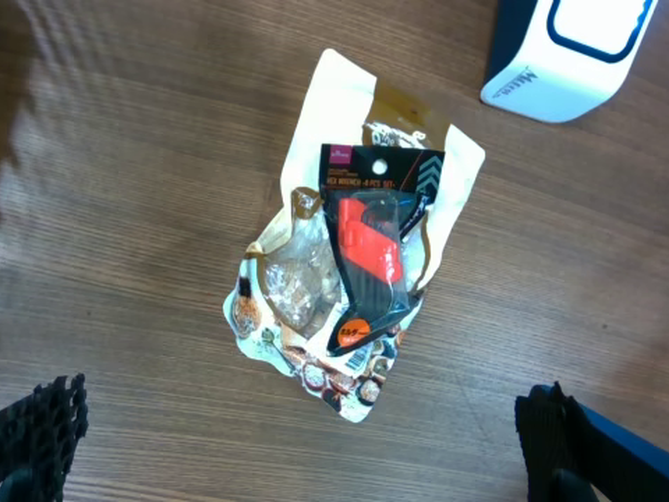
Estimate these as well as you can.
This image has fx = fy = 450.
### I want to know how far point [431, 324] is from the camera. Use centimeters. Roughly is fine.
~35 centimeters

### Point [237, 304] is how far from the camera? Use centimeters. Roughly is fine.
~28 centimeters

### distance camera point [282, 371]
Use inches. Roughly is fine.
~11 inches

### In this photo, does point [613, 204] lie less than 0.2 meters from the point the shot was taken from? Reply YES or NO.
NO

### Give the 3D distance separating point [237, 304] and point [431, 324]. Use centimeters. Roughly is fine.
~16 centimeters

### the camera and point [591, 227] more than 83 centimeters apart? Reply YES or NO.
NO

